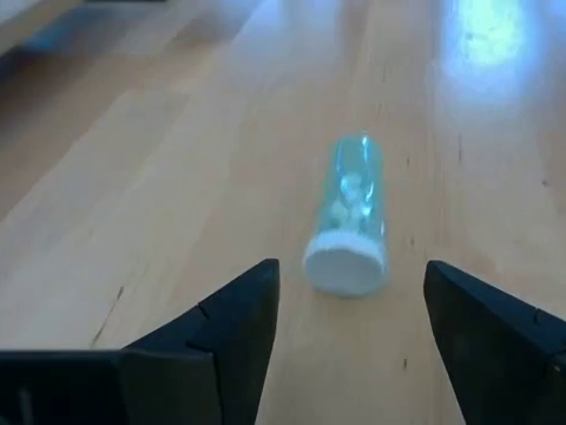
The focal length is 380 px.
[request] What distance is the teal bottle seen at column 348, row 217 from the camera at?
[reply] 12.7 centimetres
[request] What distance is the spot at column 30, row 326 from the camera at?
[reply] 14.1 centimetres
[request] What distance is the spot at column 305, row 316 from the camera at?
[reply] 12.9 centimetres
